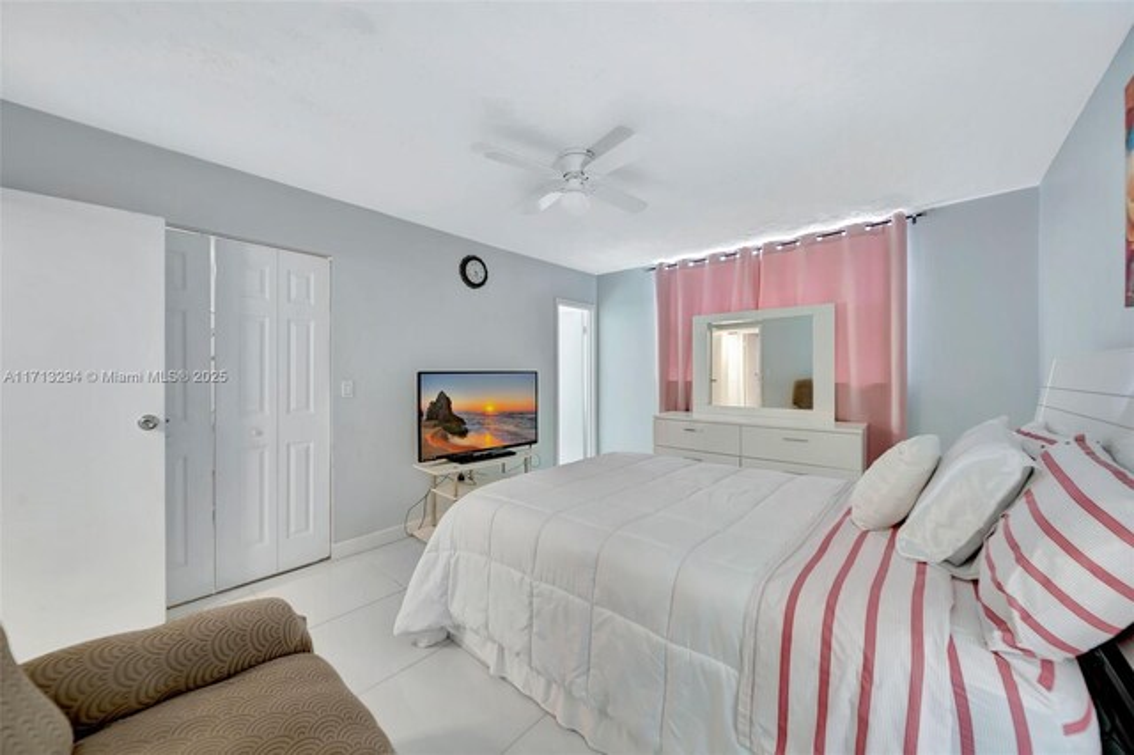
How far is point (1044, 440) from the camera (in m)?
1.58
